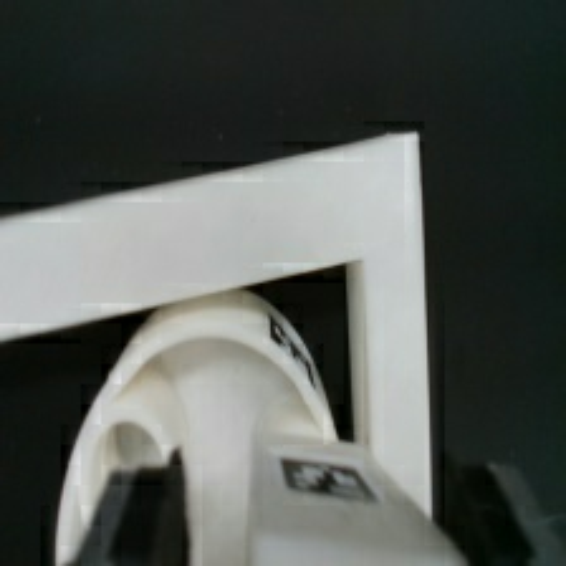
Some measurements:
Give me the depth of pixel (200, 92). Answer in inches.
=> The depth is 5.8 in.
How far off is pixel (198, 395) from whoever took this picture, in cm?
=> Roughly 15.0 cm from the viewpoint.
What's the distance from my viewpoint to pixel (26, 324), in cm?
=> The depth is 12.3 cm.
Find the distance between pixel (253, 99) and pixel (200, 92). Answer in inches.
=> Around 0.8 in, point to point.
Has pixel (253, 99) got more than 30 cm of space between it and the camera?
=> No
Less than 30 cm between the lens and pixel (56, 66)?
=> Yes
